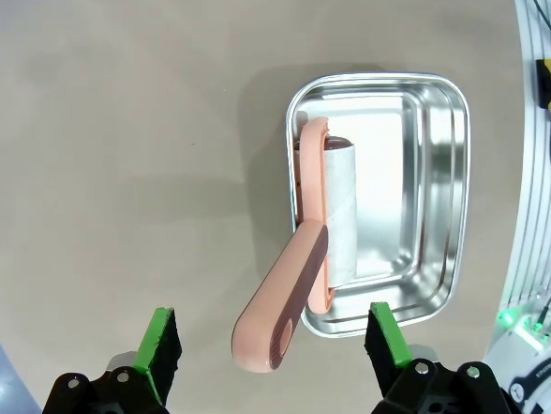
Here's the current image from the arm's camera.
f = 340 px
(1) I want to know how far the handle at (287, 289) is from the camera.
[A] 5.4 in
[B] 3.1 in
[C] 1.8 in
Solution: [A]
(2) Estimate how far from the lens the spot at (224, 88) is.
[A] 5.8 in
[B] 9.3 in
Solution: [B]
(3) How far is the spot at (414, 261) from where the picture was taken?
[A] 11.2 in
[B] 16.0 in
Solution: [A]
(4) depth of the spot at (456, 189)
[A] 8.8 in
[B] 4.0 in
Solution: [A]
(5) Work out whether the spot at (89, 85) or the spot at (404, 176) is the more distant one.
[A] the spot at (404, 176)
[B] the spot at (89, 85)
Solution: [A]
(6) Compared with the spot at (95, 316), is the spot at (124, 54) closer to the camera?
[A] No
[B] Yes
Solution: [B]
